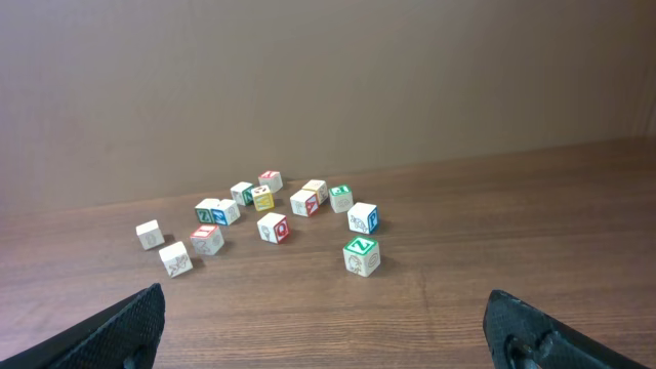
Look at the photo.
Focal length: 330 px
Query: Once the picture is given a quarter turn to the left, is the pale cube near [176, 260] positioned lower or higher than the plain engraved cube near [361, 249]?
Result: lower
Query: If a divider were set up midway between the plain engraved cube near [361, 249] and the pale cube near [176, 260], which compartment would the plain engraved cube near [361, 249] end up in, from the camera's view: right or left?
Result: right
